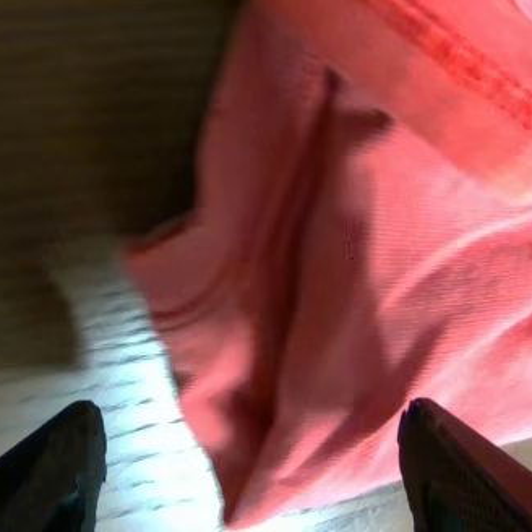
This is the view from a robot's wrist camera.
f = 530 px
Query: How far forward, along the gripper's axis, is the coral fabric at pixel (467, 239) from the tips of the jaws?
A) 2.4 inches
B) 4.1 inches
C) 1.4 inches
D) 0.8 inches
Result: C
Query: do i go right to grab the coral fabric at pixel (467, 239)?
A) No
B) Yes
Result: B
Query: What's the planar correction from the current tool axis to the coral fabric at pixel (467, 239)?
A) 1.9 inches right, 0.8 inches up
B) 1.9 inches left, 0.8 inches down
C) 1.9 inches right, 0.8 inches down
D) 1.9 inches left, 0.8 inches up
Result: A
